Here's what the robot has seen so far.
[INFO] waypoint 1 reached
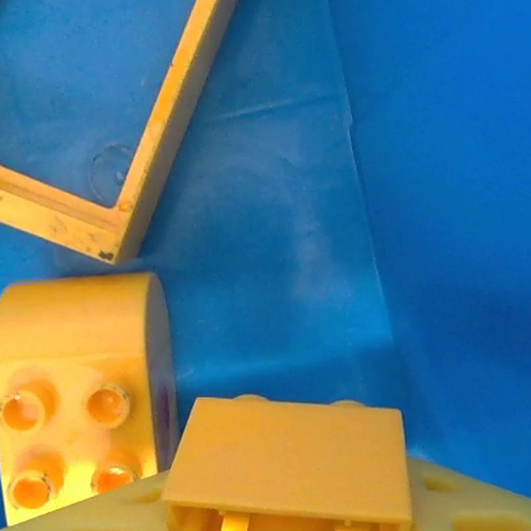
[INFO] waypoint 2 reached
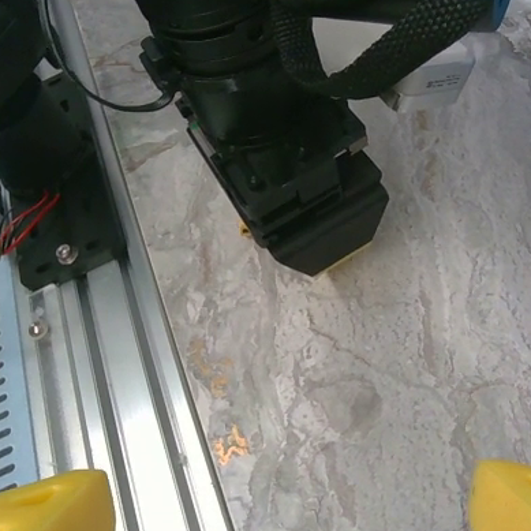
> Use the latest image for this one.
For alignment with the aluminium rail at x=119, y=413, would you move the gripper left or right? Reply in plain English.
With the gripper as reference, the aluminium rail at x=119, y=413 sits to the left.
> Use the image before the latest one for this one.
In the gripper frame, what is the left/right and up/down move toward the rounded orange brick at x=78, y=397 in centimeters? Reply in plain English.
In the wrist camera view, aligning the jaws with the rounded orange brick at x=78, y=397 takes a move of 4.3 cm left and 0.6 cm up.
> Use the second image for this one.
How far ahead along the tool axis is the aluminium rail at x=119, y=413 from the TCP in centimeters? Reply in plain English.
Along the tool axis, the aluminium rail at x=119, y=413 sits beyond the tool tip by 16.1 cm.
